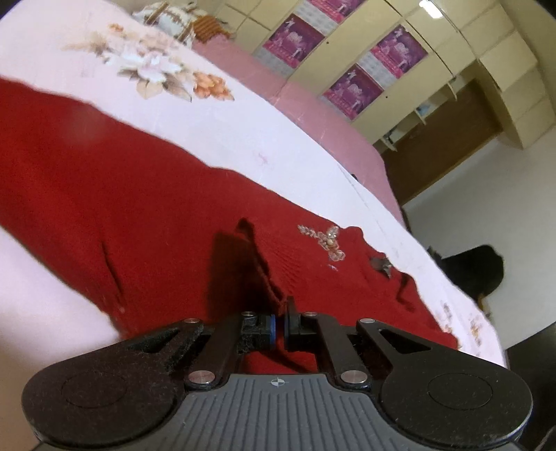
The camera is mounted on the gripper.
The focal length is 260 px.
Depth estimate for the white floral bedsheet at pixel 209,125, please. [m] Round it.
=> 0.2 metres
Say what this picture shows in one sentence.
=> A black gripper is at a crumpled red garment lying on a white floral-patterned sheet, with cream cabinets decorated with purple floral panels in the background.
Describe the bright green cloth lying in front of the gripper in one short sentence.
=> The cloth in front of the gripper is red, not green.
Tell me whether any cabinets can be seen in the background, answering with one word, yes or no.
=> Yes
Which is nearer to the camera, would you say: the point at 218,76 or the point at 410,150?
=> the point at 218,76
